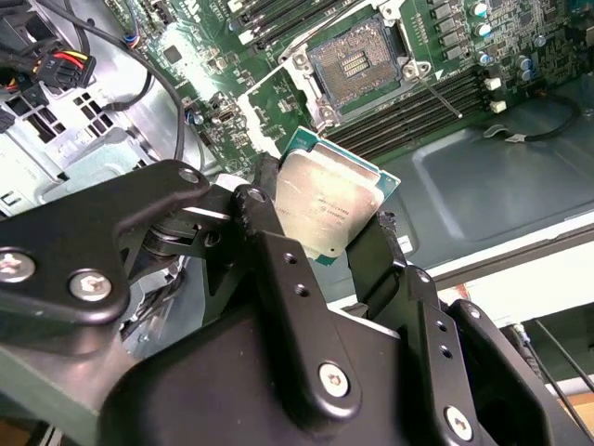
The segment joining the cpu @ [328, 205] and pixel [93, 216] has a length of ninety-one millimetres.
Ranking the cpu @ [328, 205] and pixel [428, 134] by depth, the farther comes out as pixel [428, 134].
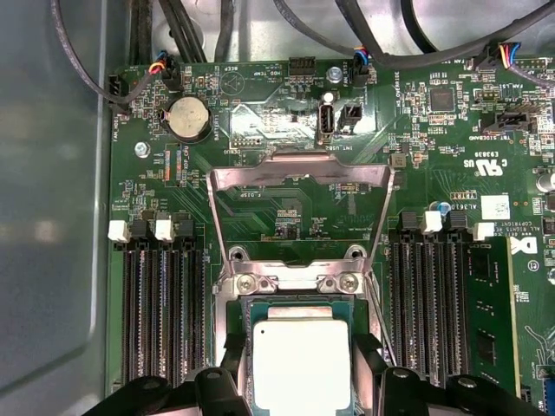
The segment joining pixel [118, 74] and pixel [42, 23] has a length of thirty-eight millimetres.
Ranking pixel [539, 46] and pixel [294, 297] by depth, the farther comes out as pixel [539, 46].
